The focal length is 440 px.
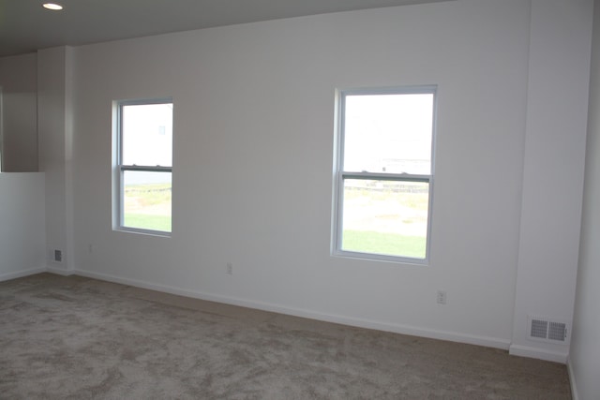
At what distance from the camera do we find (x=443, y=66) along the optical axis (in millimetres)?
3646

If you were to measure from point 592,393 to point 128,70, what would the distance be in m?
5.17

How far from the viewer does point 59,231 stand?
5.70 m

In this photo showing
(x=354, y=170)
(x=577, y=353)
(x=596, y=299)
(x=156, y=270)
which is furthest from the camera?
(x=156, y=270)

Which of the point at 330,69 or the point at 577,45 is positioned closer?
the point at 577,45

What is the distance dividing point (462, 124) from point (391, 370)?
2013 millimetres

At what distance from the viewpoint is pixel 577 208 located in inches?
126

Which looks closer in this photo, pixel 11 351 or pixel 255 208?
pixel 11 351

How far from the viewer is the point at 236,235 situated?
4586 millimetres

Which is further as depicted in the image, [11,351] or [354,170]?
[354,170]

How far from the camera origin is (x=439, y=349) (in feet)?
11.6

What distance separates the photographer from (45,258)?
19.1ft

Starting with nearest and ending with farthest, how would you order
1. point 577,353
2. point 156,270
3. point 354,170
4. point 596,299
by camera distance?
point 596,299
point 577,353
point 354,170
point 156,270

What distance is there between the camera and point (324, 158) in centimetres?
412

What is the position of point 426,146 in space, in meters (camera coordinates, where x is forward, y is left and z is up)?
(3.87, -1.10, 0.47)

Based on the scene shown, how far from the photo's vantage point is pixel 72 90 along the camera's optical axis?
557cm

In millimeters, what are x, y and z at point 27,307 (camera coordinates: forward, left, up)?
(4340, 2671, -1057)

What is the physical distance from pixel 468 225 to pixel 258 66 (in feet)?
8.12

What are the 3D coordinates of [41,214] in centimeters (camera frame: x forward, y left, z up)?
(577, 337, -20)

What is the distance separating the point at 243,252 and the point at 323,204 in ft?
3.40

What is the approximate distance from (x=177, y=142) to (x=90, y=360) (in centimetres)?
246

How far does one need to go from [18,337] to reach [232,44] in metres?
3.26

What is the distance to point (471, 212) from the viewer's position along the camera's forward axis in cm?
363
